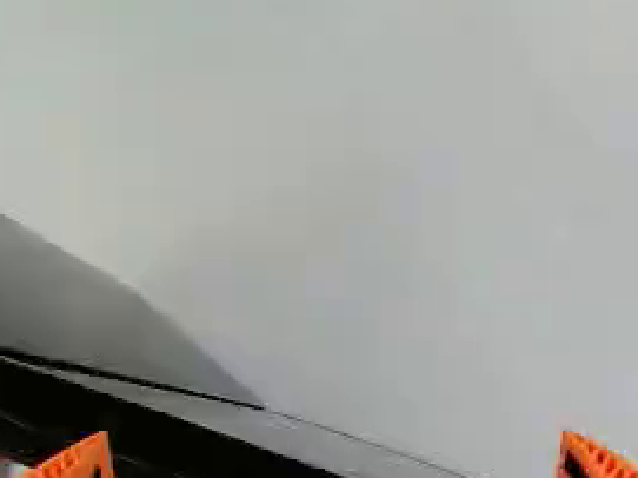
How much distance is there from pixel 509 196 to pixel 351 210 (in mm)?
305

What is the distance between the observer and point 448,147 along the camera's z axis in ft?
3.784

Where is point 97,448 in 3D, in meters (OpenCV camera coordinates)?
(-0.067, 0.063, 0.164)

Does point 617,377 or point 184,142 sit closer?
point 617,377

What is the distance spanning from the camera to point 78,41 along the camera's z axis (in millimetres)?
1354

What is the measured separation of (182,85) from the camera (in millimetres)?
1279

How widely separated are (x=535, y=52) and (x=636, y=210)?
15.07 inches

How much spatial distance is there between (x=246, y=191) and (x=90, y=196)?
33.2cm

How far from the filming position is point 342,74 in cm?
124.1

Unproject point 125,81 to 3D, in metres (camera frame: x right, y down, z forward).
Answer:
(-0.420, -0.337, 1.302)

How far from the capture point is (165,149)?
123.0cm

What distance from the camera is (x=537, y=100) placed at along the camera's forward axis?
3.828 feet

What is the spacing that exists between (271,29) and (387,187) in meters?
0.450

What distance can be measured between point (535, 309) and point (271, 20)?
2.727ft

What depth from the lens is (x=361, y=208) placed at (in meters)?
1.129

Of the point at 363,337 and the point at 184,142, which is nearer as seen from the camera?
the point at 363,337

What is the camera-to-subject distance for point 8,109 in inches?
51.70

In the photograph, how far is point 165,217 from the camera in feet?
3.854

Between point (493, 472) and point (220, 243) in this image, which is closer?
point (493, 472)

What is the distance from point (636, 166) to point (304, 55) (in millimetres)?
704

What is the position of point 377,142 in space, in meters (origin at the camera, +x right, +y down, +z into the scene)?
(0.121, -0.189, 1.175)
